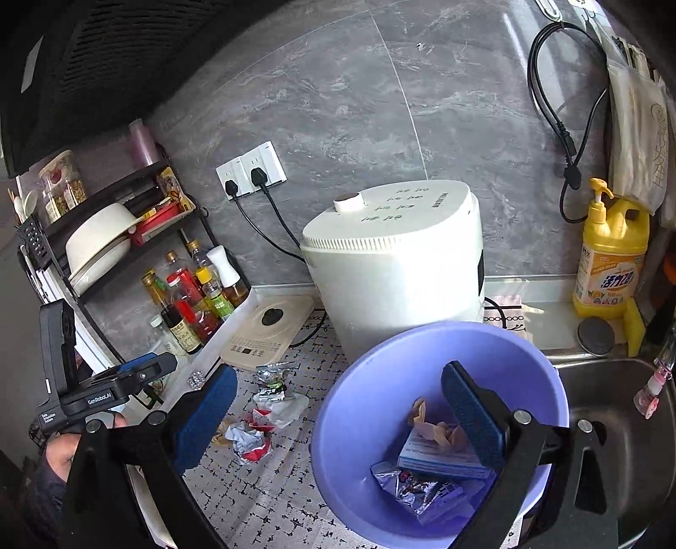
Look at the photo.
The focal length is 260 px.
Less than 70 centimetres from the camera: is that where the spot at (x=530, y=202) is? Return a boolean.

True

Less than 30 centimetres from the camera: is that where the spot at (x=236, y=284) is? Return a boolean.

False

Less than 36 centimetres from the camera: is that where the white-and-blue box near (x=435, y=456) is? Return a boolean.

True

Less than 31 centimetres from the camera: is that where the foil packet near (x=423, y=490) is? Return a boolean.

True

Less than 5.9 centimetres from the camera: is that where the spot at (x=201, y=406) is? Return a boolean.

False

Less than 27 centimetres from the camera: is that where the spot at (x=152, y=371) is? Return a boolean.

True

